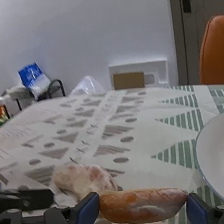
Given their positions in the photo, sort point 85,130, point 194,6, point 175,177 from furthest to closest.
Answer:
point 194,6
point 85,130
point 175,177

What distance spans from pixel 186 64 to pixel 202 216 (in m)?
1.615

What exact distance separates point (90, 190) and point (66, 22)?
5.759 feet

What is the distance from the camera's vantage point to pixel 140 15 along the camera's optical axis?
1.539m

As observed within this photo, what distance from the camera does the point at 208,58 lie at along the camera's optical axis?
1.902 ft

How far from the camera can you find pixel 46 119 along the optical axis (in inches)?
17.89

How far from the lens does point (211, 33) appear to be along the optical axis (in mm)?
595

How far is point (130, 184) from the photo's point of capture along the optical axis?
0.743 ft

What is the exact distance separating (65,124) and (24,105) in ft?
6.109

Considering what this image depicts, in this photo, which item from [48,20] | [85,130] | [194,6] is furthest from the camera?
[48,20]

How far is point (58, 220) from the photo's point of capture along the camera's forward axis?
0.081 meters

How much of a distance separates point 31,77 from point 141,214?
1.901 metres

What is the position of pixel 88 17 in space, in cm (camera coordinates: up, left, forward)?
(75.0, 20.5, 166.2)

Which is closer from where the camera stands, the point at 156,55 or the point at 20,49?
the point at 156,55

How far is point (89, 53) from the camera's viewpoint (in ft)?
5.852

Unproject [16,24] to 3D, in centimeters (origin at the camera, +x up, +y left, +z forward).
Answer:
(83.1, 91.0, 186.4)

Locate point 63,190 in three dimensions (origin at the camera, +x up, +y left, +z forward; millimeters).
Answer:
(-88, 57, 245)

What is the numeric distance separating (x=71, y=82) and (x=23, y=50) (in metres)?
0.585

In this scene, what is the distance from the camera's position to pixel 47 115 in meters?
0.483

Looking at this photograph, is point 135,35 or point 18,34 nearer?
point 135,35

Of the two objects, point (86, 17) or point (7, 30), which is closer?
point (86, 17)

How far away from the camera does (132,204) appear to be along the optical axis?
127mm

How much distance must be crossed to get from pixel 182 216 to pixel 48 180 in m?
0.169
